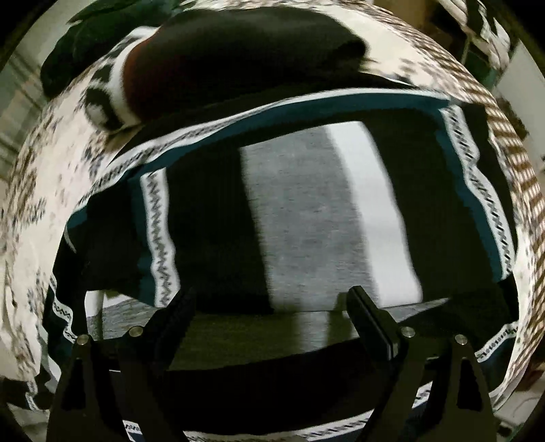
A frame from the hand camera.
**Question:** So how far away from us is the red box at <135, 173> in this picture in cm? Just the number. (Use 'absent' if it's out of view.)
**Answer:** absent

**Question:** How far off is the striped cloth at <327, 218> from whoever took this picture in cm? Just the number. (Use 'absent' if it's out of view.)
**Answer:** 14.9

